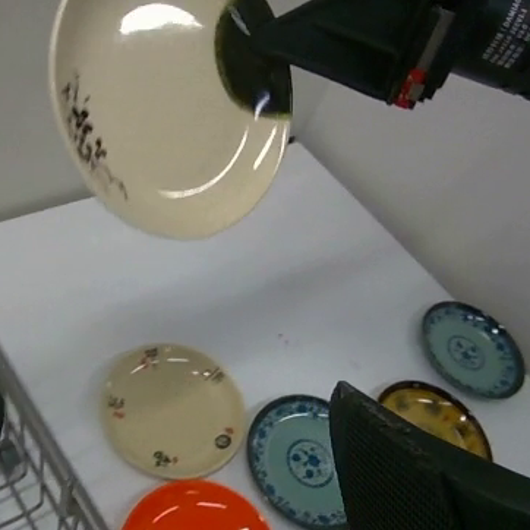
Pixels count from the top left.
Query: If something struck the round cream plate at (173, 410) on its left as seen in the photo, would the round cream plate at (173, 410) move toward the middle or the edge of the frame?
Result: The middle.
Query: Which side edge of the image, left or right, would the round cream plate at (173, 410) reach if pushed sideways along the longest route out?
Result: Right.
